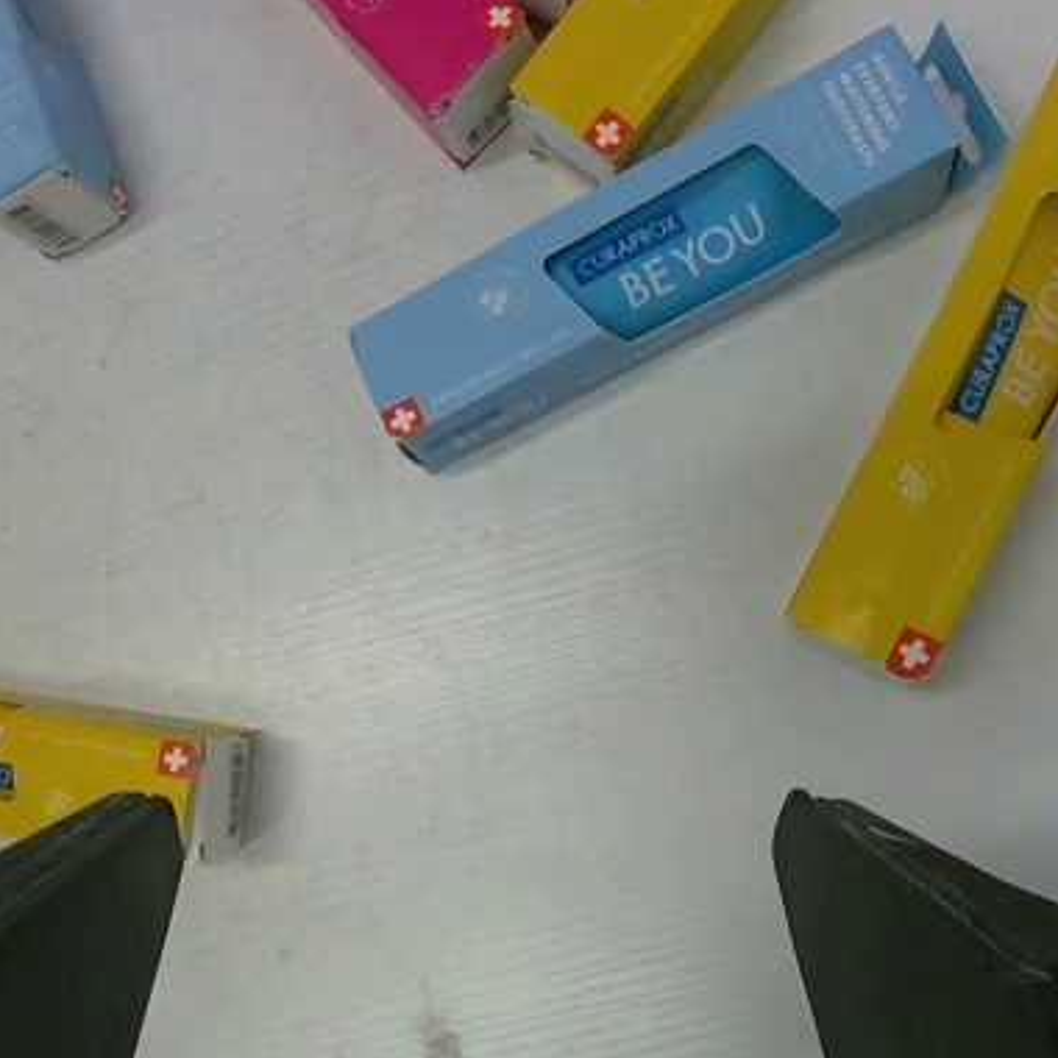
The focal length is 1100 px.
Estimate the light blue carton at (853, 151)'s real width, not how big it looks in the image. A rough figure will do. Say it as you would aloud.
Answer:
Two inches.
